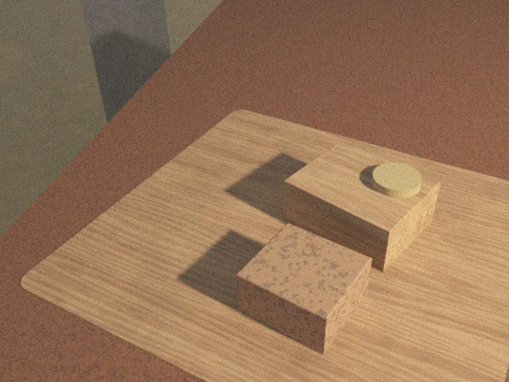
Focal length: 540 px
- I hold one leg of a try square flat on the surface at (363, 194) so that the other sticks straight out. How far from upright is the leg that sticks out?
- ~0°
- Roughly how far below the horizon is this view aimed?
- ~37°
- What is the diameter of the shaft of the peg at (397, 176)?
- ~1.5 inches
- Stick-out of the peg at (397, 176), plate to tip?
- ~0.3 inches
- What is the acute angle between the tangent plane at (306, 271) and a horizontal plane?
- ~0°
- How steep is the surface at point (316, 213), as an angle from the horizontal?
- ~90°
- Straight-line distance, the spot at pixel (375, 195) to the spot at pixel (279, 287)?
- ~4.7 inches
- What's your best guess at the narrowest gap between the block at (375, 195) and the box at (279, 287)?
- ~1.0 inches
